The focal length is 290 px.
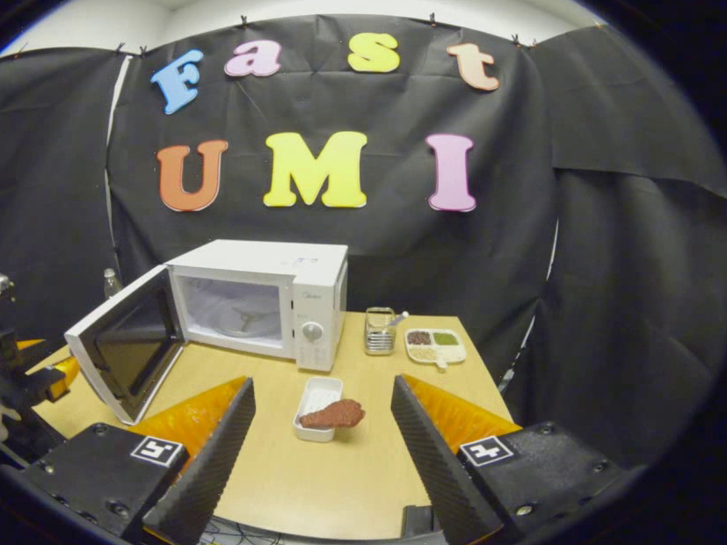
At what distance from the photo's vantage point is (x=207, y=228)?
0.953 metres

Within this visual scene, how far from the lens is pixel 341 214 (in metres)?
0.966

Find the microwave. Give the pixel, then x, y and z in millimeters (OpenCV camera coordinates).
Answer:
[258, 300], at (-296, 91, 760)

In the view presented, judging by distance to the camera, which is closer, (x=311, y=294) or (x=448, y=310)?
(x=311, y=294)

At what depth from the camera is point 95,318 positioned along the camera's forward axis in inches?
11.05

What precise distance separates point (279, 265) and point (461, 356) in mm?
530

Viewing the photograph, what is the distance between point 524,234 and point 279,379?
965 millimetres

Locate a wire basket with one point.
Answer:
[378, 332]

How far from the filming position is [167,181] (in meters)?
0.862

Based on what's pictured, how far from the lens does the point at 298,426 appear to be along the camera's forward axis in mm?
397

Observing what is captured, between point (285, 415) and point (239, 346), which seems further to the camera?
point (239, 346)

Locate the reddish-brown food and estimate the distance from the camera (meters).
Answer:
(333, 414), 0.381 meters

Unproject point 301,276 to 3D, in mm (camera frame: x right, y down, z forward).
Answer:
(-123, 9, 546)

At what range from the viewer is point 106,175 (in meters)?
0.747

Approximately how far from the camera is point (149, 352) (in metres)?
0.443

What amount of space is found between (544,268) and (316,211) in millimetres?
919

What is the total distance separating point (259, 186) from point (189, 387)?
79.3 cm

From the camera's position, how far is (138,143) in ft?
2.526

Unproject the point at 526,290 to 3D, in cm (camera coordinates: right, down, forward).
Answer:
(65.8, 7.9, 98.6)

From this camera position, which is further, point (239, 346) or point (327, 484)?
point (239, 346)
